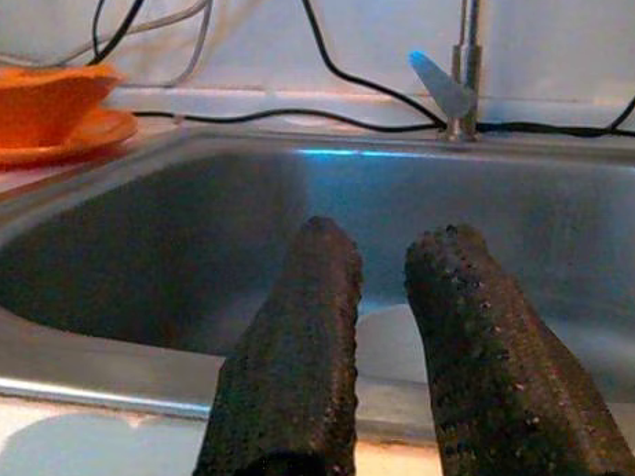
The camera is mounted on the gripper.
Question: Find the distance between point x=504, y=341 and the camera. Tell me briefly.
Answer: It's about 2.7in away.

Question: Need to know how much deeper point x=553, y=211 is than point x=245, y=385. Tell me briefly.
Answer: Point x=553, y=211 is 15.4in farther back.

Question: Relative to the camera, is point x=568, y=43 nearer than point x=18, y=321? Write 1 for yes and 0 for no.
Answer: 0

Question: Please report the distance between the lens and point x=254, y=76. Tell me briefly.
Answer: I'd say 22.7in.

